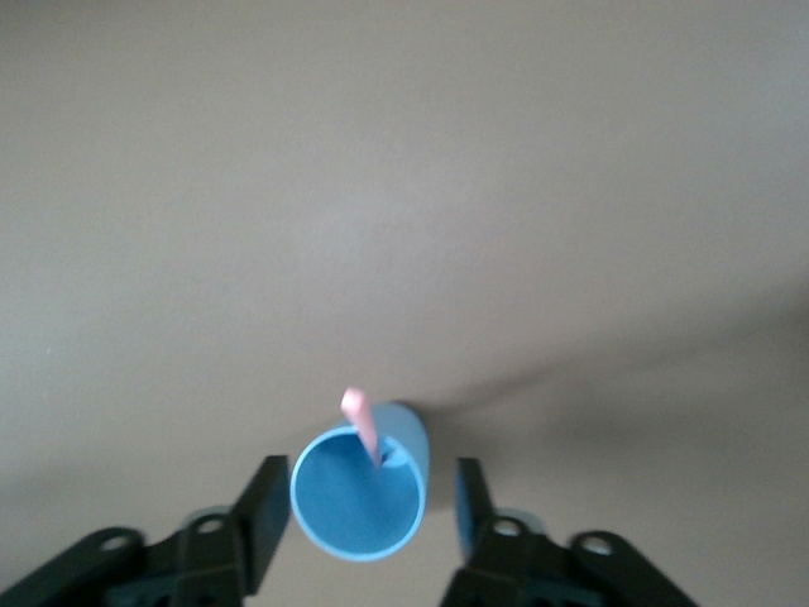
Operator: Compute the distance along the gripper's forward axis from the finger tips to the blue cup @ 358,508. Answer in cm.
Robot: 14.2 centimeters forward.
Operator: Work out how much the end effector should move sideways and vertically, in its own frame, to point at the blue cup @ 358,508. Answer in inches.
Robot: It's 0.8 inches to the left and 3.5 inches down.
